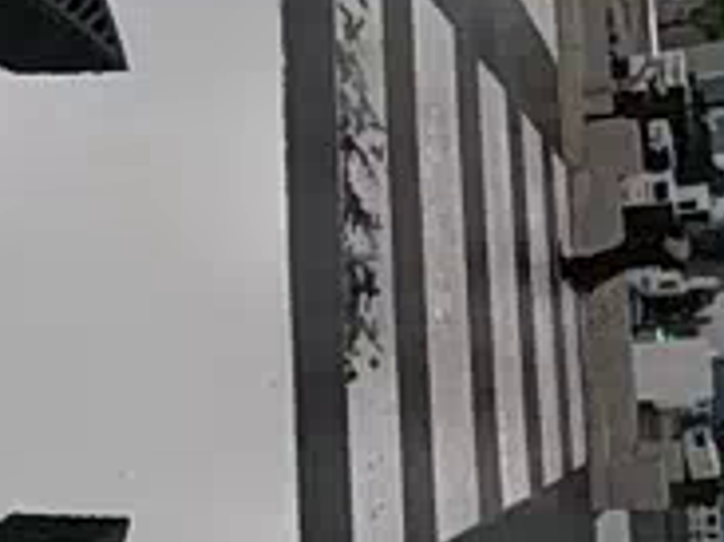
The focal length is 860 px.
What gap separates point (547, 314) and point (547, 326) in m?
0.08

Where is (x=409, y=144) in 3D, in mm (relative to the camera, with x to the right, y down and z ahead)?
(187, -482, 3288)

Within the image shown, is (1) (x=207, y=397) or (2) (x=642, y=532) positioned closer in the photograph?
(1) (x=207, y=397)

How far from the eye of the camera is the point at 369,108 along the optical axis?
2953 millimetres

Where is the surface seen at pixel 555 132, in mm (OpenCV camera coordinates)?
(1433, -1019, 6251)

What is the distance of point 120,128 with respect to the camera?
547 mm

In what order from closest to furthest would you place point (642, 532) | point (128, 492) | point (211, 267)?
point (128, 492) → point (211, 267) → point (642, 532)

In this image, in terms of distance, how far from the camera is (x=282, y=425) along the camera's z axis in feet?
2.25

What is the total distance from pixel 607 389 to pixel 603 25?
12.101 feet

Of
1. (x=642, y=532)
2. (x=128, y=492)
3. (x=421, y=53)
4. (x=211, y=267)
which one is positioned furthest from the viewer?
(x=642, y=532)

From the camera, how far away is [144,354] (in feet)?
1.79

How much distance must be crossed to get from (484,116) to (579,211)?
8.730 feet

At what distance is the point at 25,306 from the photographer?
1.519 ft

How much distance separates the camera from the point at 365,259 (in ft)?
9.21

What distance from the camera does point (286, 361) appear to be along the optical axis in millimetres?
701

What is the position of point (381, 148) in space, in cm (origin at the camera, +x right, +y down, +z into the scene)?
(7.5, -42.8, 302.4)

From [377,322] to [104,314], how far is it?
7.716ft

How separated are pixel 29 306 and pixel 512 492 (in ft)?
13.04

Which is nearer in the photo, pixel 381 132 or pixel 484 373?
pixel 381 132

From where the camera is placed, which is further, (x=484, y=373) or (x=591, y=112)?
(x=591, y=112)

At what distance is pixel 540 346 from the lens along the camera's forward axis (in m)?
5.03

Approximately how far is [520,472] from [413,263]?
1.71 metres

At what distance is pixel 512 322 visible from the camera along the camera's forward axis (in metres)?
4.48
